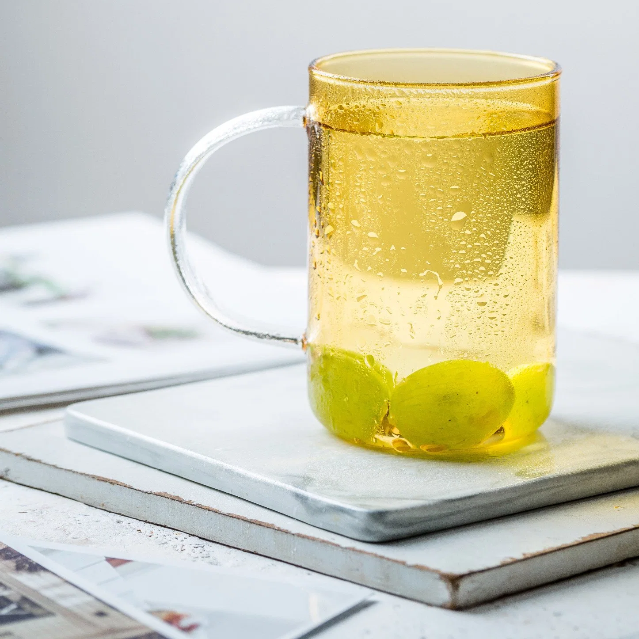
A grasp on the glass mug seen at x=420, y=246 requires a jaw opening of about 0.12 meters.
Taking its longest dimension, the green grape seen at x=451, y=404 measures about 0.04 meters.
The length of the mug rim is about 0.08 meters.
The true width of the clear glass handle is 0.05 meters.
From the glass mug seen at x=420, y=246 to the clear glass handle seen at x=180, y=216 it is 0.08 meters.
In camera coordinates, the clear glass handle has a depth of 0.57 meters.
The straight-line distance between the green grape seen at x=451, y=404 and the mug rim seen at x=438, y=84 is 0.09 meters.
